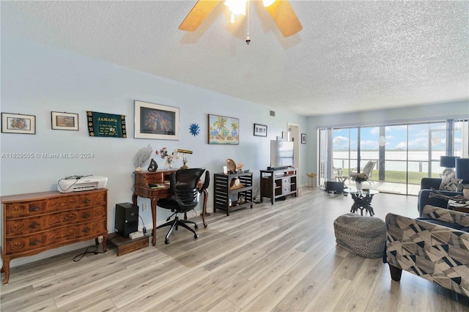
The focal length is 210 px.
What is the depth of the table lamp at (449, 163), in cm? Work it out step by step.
Edge pixels: (440, 156), (460, 157)
Real size: about 38.9 cm
Apparent size = sqrt((460 - 440)^2 + (157 - 156)^2) = 20 px
Depth = focal length * real size / apparent size = 210 * 38.9 / 20 = 408.4 cm
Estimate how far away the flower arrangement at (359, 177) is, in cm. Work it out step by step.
Edge pixels: (350, 177), (368, 178)
Real size: about 32.5 cm
Apparent size = sqrt((368 - 350)^2 + (178 - 177)^2) = 18 px
Depth = focal length * real size / apparent size = 210 * 32.5 / 18 = 379.2 cm
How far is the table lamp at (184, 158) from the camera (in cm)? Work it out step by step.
Edge pixels: (184, 149), (184, 168)
Real size: about 32.8 cm
Apparent size = 168 - 149 = 19 px
Depth = focal length * real size / apparent size = 210 * 32.8 / 19 = 362.5 cm
